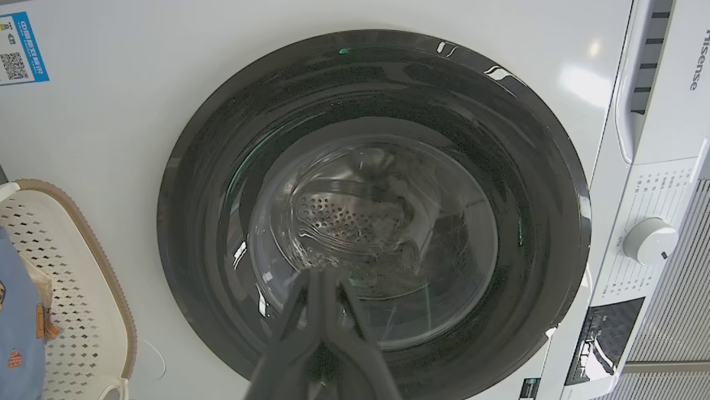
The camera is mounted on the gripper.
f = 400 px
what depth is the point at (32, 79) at about 38.3 cm
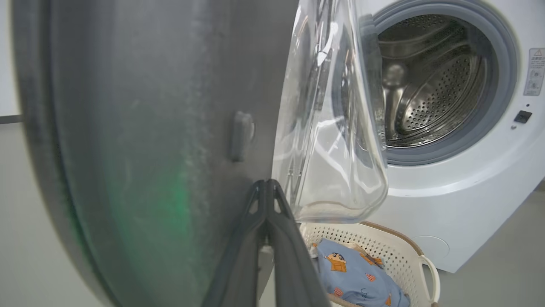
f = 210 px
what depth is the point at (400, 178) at about 49.6 cm
